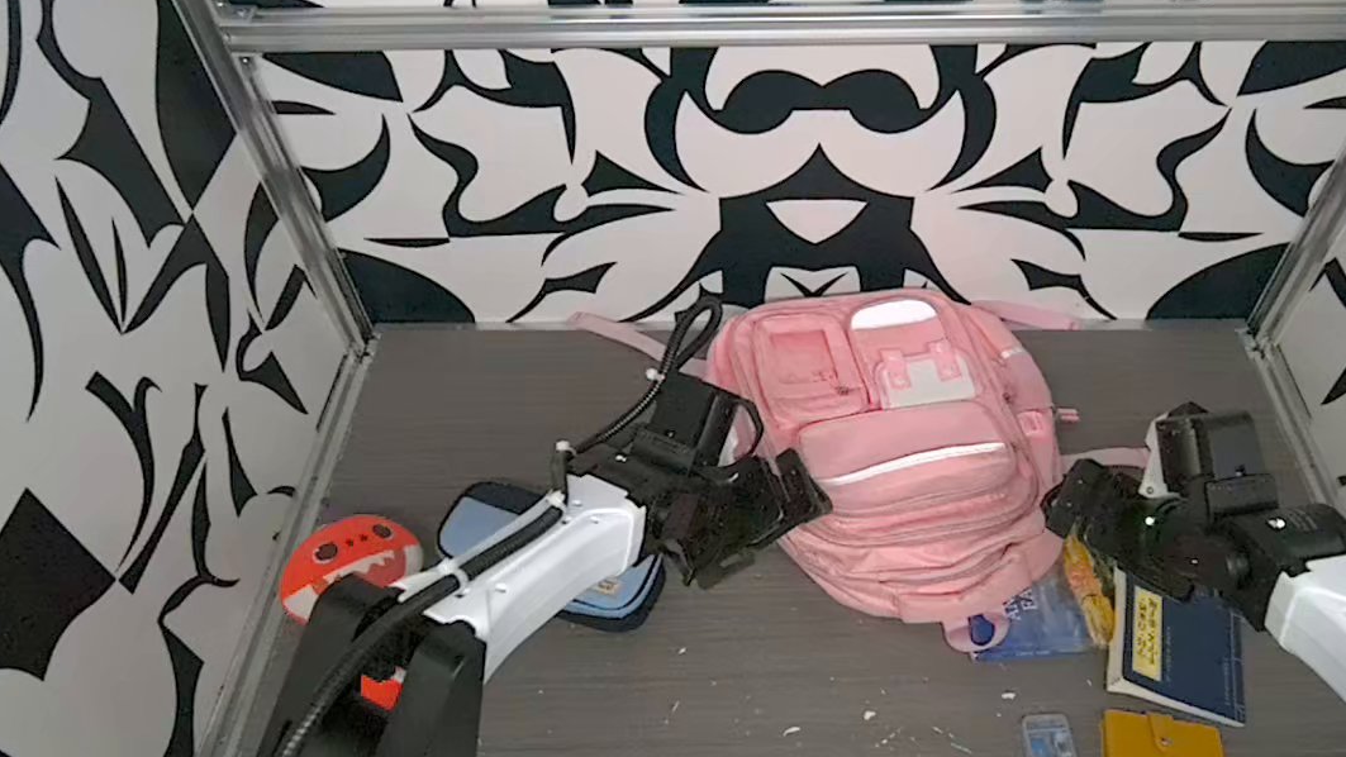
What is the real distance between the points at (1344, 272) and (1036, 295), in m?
0.355
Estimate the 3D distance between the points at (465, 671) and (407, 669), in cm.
2.7
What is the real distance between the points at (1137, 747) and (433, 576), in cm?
66.0
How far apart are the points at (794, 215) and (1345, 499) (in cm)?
73.9
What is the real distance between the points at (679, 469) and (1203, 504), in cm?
37.0
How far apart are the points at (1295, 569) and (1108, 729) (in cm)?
37.2
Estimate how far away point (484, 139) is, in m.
1.076
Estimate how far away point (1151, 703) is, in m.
0.909
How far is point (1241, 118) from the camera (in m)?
1.065
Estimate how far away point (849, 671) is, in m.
0.941
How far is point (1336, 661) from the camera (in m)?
0.544
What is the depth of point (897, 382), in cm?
111.0
